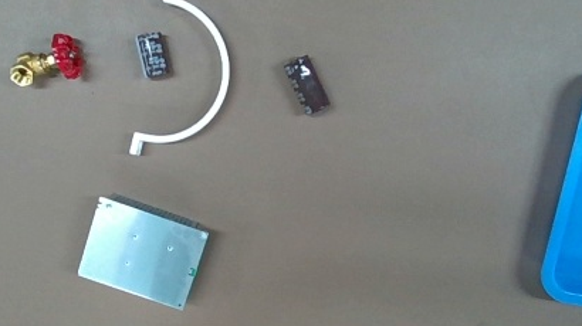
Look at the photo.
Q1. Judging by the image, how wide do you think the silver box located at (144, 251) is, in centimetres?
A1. 13.0 centimetres.

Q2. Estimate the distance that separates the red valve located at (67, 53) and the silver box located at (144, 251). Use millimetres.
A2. 236 millimetres.

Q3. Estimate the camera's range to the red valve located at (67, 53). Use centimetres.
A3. 59.5 centimetres.

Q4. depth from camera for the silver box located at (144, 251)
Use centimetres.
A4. 63.1 centimetres.

